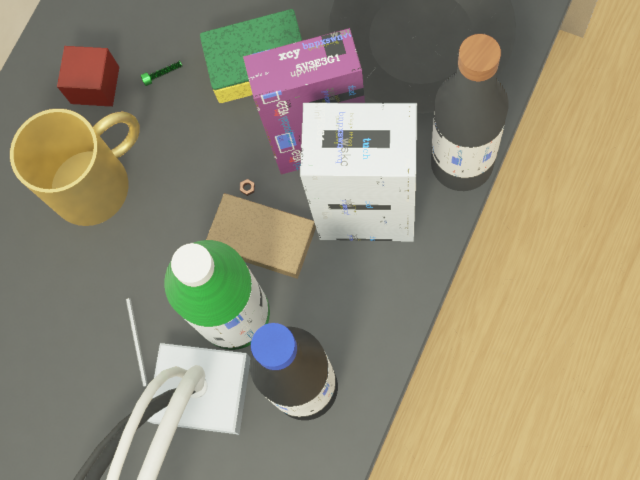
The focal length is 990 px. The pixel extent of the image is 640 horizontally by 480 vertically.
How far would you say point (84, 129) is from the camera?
0.914m

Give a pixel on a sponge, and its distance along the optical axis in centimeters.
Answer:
[240,43], 95.9 centimeters

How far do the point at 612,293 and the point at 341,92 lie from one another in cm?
100.9

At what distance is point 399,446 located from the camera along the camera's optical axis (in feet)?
5.378

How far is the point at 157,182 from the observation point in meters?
0.967

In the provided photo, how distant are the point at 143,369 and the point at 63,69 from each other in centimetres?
30.0

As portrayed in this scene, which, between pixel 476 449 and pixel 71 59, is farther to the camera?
pixel 476 449

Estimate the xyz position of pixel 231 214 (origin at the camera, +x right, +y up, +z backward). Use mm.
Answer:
(-83, 24, -931)

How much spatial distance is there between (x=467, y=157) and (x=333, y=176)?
15.0 cm

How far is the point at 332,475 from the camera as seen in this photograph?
879 mm

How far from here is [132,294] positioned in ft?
3.081

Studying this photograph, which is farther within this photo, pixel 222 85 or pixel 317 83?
pixel 222 85

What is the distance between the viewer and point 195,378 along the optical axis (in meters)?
0.799

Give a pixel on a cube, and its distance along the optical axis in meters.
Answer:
(88, 76), 0.956 meters

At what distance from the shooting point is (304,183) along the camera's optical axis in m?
0.779

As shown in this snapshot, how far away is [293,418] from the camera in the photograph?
0.895 m

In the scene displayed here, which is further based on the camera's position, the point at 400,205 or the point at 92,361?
the point at 92,361

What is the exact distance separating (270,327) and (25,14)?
2.880 feet

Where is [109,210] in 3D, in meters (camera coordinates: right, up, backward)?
(-0.201, 0.028, -0.947)
